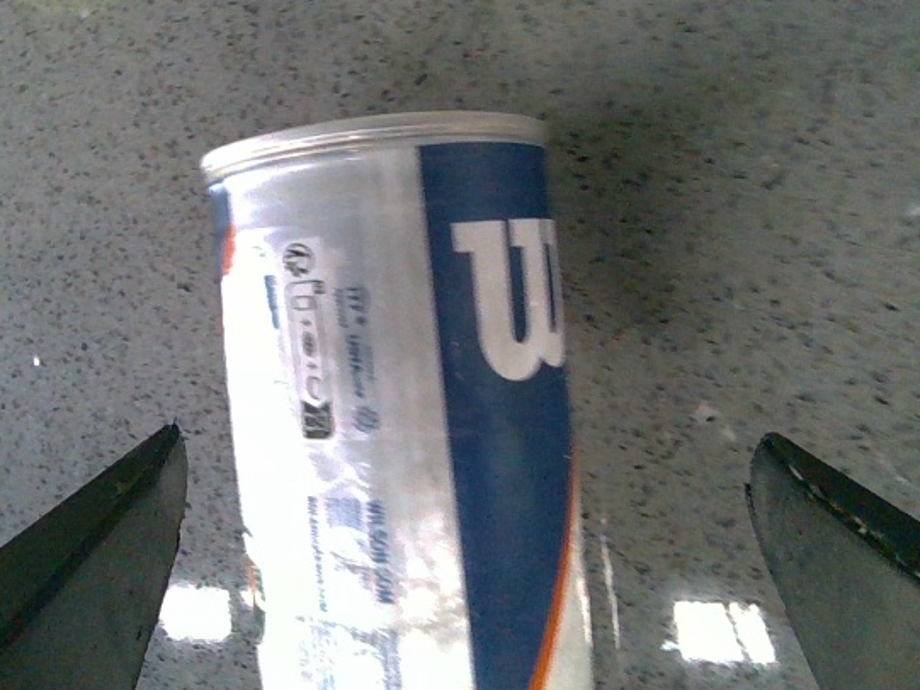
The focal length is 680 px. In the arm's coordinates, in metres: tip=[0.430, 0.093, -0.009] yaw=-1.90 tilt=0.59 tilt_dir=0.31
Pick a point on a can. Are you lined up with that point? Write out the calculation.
Can: pixel (393, 315)
Going straight down, the gripper lands at: (482, 424)
Gap right in the image ≈ -0.014 m
Gap up in the image ≈ 0.019 m
Image right, in the arm's axes = (cos(yaw), sin(yaw)) = (cos(-1.90), sin(-1.90)) = (-0.323, -0.946)
Image up, in the arm's axes = (-sin(yaw), cos(yaw)) = (0.946, -0.323)
Move = gap right × image right + gap up × image up = -0.014 × (-0.323, -0.946) + 0.019 × (0.946, -0.323) = (0.022, 0.007) m
New position = tip + move = (0.430, 0.093) + (0.022, 0.007) = (0.452, 0.100) m
Distance to move = √(0.022² + 0.007²) = 0.023 m
Lined up (within 0.02 m)? 0.023 ≥ 0.02, so no
